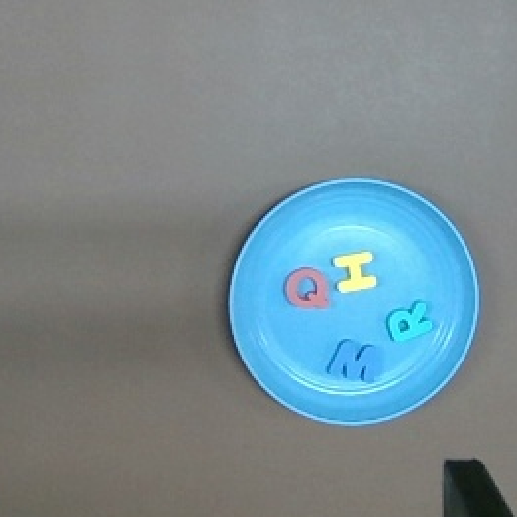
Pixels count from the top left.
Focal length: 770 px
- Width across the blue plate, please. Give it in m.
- 0.196m
